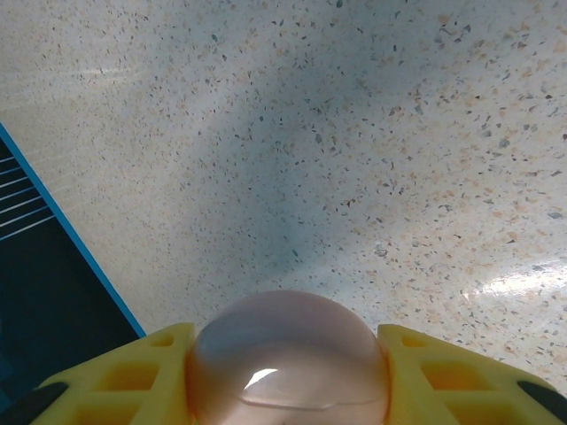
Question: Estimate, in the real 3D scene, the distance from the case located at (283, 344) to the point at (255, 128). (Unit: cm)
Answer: 15.9 cm.

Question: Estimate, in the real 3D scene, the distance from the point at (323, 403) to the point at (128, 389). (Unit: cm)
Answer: 4.0 cm.

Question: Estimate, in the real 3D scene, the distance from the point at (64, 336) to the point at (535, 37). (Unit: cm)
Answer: 64.2 cm.

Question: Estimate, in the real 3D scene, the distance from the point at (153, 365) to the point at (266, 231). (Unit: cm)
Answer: 17.7 cm.

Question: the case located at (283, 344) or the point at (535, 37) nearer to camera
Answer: The case located at (283, 344).

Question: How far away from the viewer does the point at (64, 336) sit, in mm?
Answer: 529 mm.

